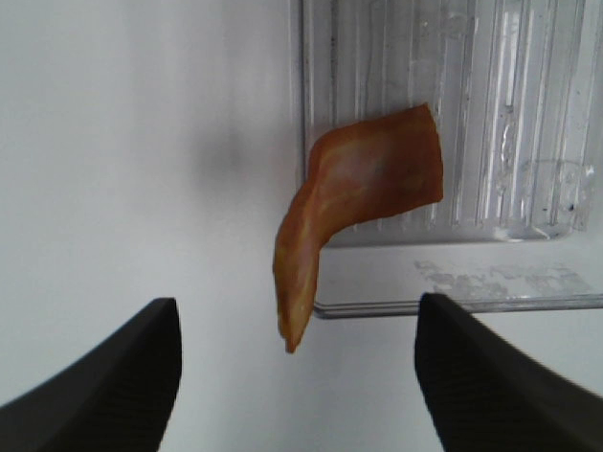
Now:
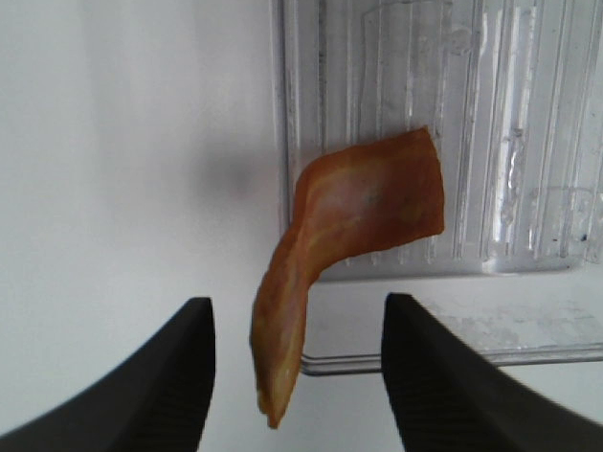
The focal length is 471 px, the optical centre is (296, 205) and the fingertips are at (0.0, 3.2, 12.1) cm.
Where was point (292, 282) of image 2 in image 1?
[308, 229]
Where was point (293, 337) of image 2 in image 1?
[307, 278]
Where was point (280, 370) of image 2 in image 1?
[297, 303]
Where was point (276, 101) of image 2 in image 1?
[292, 82]
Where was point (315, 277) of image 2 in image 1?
[326, 239]
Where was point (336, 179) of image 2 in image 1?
[345, 151]
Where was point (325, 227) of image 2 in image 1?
[336, 195]
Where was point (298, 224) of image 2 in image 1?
[312, 181]
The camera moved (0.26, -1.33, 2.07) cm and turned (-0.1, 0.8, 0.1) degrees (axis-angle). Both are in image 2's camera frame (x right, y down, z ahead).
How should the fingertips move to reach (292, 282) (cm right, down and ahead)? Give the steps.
Same point in image 1: (308, 229)
Lens distortion: small
Without the rotation = (308, 229) rotated by (0.1, -0.8, -0.1) degrees = (301, 228)
Shift in y = 228 − 282 = -54 px
Pixels from centre = 228 − 205 = 23 px
Depth = (focal length × move down − pixels from centre × move ahead) / shift = (471 × (-1.33) − 23 × 2.07) / (-54) = (-626.43 − 47.61) / (-54) = -674.04 / (-54) = 12.5 cm
Right of the camera = (x − centre x) × depth / focal length = (292 − 296) × 12.5 / 471 = -0.1 cm
Down from the camera = (y − centre y) × depth / focal length = (282 − 205) × 12.5 / 471 = 2.0 cm
From the fingertips = (right, down, depth) − fingertips = (-0.1, 2.0, 12.5) − (0.0, 3.2, 12.1) = (-0.1, -1.2, 0.4) cm
Between the fingers? maybe
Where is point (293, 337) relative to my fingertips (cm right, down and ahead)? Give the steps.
Same point in image 1: (307, 278)
Lens distortion: small
Without the rotation = (307, 278) rotated by (0.1, -0.8, -0.1) degrees = (301, 277)
Shift in y = 277 − 337 = -60 px
Pixels from centre = 277 − 205 = 72 px
Depth = (focal length × move down − pixels from centre × move ahead) / shift = (471 × (-1.33) − 72 × 2.07) / (-60) = (-626.43 − 149.04) / (-60) = -775.47 / (-60) = 12.9 cm
Right of the camera = (x − centre x) × depth / focal length = (293 − 296) × 12.9 / 471 = -0.1 cm
Down from the camera = (y − centre y) × depth / focal length = (337 − 205) × 12.9 / 471 = 3.6 cm
From the fingertips = (right, down, depth) − fingertips = (-0.1, 3.6, 12.9) − (0.0, 3.2, 12.1) = (-0.1, 0.4, 0.8) cm
Between the fingers? maybe
